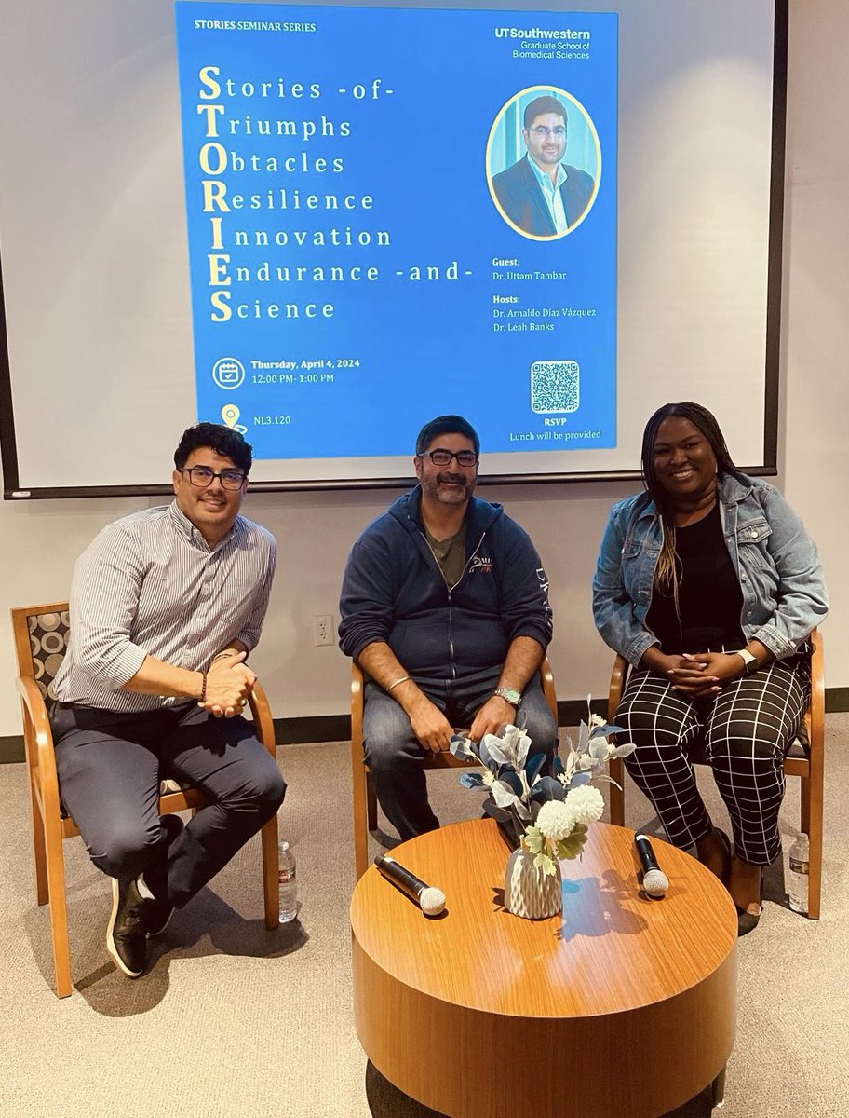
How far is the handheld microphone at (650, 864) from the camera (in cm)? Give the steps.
Edge pixels: (636, 834), (660, 899)
True size across the line of sight ≈ 13.2 cm
Apparent size = √((660 − 636)² + (899 − 834)²) = 69 px
Focal length ≈ 940 px
Depth = focal length × true size ÷ apparent size = 940 × 13.2 ÷ 69 = 179.8 cm
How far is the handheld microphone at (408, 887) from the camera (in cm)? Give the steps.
Edge pixels: (381, 855), (444, 914)
True size across the line of sight ≈ 16.5 cm
Apparent size = √((444 − 381)² + (914 − 855)²) = 86 px
Depth = focal length × true size ÷ apparent size = 940 × 16.5 ÷ 86 = 180.3 cm
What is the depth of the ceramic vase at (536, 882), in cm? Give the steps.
Edge pixels: (522, 848), (523, 919)
True size across the line of sight ≈ 13.1 cm
Apparent size = √((523 − 522)² + (919 − 848)²) = 71 px
Depth = focal length × true size ÷ apparent size = 940 × 13.1 ÷ 71 = 173.4 cm
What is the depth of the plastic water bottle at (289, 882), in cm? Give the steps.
Edge pixels: (287, 841), (287, 924)
True size across the line of sight ≈ 22.0 cm
Apparent size = 924 − 841 = 83 px
Depth = focal length × true size ÷ apparent size = 940 × 22.0 ÷ 83 = 249.2 cm
